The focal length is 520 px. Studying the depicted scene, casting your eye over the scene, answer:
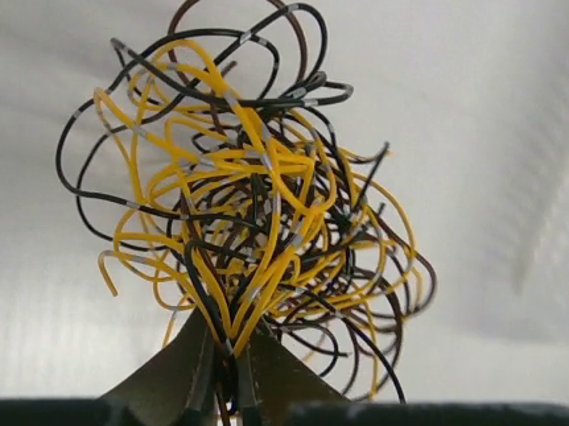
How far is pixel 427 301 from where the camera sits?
287 millimetres

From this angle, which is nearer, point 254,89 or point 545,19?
point 254,89

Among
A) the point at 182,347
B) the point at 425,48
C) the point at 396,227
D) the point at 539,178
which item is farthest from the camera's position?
the point at 539,178

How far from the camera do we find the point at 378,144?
0.784 ft

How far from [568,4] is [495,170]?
0.283ft

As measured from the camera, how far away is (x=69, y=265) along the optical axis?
18.0 centimetres

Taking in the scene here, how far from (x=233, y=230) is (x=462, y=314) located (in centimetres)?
22.2

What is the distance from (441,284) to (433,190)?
0.186 feet

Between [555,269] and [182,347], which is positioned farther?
[555,269]

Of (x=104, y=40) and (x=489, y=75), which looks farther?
(x=489, y=75)

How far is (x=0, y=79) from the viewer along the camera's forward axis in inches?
6.08

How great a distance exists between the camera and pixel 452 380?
321 mm

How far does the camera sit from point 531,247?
0.322m

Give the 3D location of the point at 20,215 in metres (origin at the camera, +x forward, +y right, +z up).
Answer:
(0.167, -0.091, -0.001)

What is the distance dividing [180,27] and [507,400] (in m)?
0.323

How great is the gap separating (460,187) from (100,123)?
18.3cm

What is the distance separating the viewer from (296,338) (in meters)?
0.240

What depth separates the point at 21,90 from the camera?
0.519 ft

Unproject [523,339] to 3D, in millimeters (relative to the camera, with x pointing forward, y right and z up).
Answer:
(347, 154, -83)

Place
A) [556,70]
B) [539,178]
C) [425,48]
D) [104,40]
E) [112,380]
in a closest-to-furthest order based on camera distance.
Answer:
[104,40] < [112,380] < [425,48] < [556,70] < [539,178]

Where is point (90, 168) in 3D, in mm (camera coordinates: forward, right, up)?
(176, -69, 16)

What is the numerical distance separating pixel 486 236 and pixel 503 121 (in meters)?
0.062

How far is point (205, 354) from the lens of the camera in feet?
0.312
